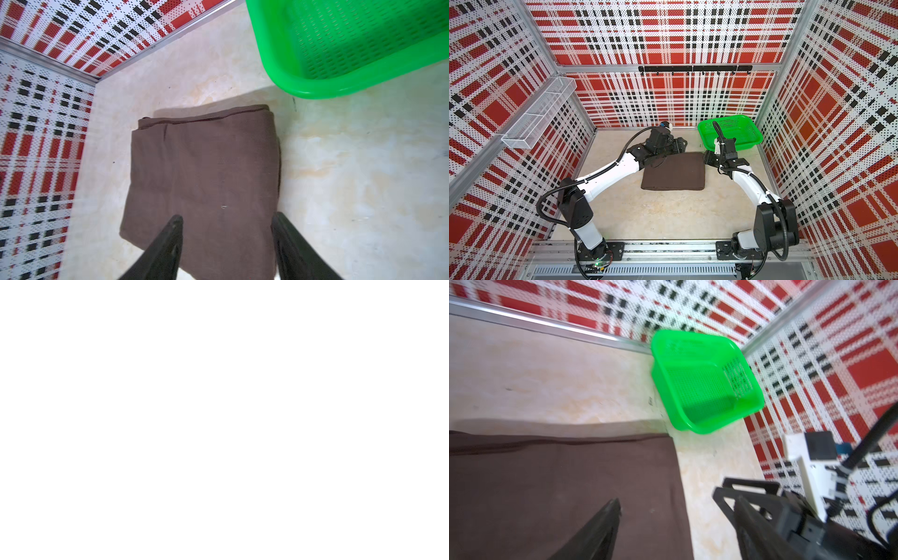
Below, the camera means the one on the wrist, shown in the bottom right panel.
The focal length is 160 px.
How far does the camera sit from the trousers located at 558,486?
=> 25.2 cm.
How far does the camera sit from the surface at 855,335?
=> 40.9 cm.
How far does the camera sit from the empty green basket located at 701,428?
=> 35.0 cm.
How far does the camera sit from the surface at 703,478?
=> 41.9 cm.
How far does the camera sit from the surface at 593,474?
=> 28.0 cm.
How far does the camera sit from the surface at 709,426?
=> 36.1 cm.
